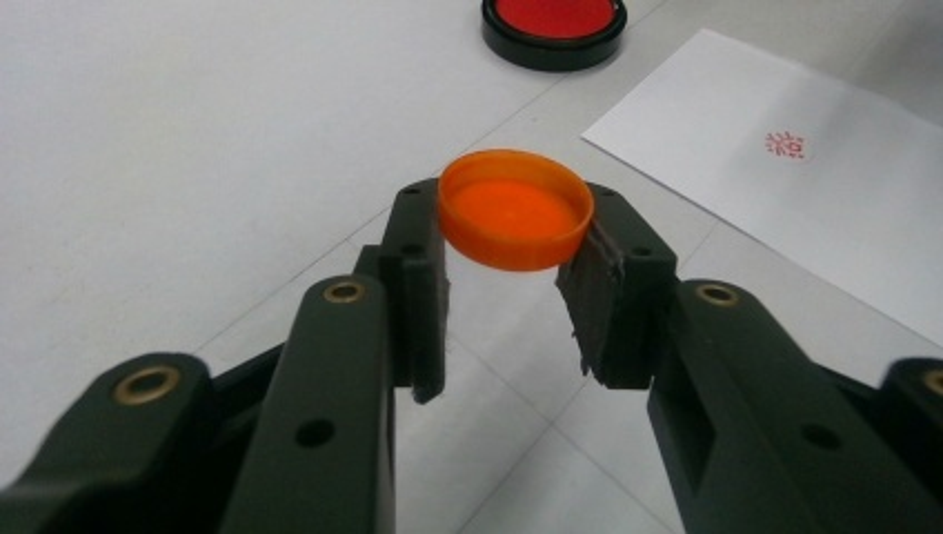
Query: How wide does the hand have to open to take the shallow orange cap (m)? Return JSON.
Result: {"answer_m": 0.025}
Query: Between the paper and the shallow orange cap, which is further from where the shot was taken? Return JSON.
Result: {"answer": "paper"}
